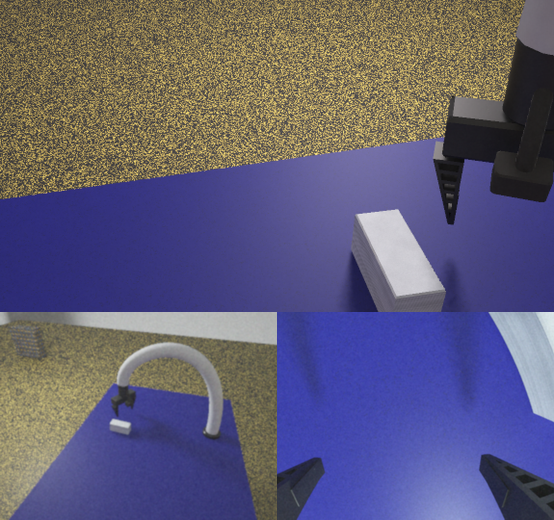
The nearer to the camera, of the spot at pixel (348,316) and the spot at pixel (344,487), is the spot at pixel (348,316).
Relative to the camera, the spot at pixel (332,487) sits at a depth of 5 in.
The picture puts the spot at pixel (481,490) at a depth of 5 in.
Relative to the camera, the spot at pixel (456,464) sits at a depth of 5 in.
